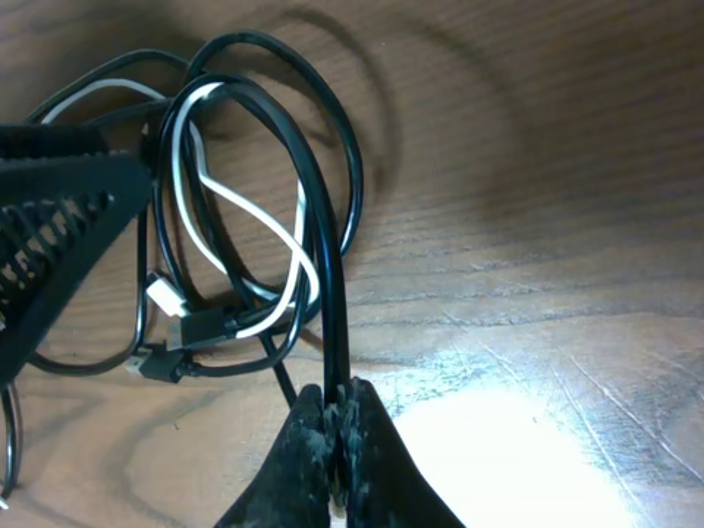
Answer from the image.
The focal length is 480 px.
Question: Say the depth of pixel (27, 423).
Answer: about 0.264m

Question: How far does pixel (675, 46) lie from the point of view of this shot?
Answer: about 0.147m

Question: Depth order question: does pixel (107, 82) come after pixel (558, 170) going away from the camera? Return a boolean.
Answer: true

